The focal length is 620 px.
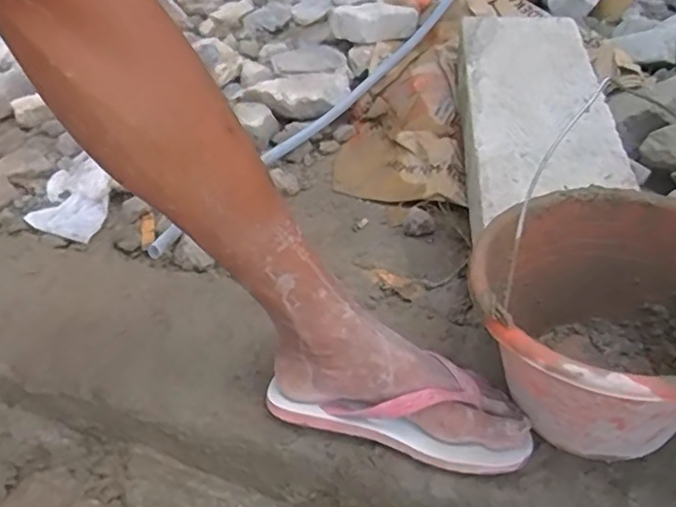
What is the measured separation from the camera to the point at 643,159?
3.036 feet

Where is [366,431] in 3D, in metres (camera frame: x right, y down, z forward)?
(0.026, 0.158, 0.553)

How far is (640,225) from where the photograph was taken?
57.7 cm

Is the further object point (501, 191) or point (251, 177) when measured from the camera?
point (501, 191)

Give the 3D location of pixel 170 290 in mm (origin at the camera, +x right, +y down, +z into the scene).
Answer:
(-197, 43, 746)

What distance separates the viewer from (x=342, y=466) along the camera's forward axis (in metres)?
0.563

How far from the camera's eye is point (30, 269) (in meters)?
0.785

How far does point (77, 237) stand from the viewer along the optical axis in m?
0.912

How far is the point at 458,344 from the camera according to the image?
658 millimetres

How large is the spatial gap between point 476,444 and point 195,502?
28.9 centimetres

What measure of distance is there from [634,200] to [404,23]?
2.523 feet

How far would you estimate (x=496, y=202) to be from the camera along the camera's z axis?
0.717 meters

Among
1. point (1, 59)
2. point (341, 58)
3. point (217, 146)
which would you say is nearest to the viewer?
point (217, 146)

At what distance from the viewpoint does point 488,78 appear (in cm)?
91.4

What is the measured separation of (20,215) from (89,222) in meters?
0.109

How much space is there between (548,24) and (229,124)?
0.778 metres

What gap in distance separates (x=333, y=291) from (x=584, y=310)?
0.935 feet

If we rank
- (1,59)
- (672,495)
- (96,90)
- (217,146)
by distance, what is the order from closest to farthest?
(96,90), (217,146), (672,495), (1,59)

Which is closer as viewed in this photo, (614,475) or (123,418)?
(614,475)

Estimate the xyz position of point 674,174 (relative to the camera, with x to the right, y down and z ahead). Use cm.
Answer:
(49.6, -11.7, 89.2)

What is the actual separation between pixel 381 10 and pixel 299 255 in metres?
0.846

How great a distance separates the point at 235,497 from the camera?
63.4 centimetres
